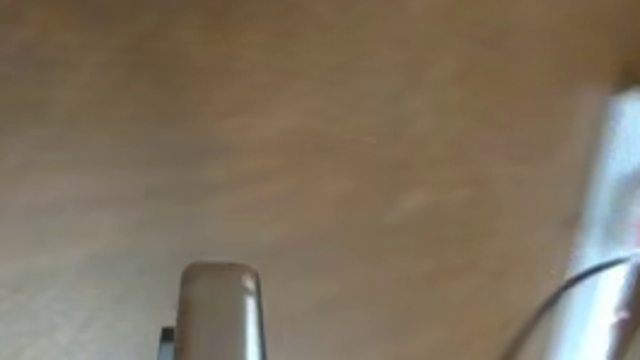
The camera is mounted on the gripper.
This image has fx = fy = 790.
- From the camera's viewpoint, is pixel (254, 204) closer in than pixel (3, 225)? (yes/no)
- No.
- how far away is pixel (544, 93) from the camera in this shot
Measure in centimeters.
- 43.1 cm.
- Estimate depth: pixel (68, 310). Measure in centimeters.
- 17.6 cm.
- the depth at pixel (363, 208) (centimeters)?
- 28.7 cm.
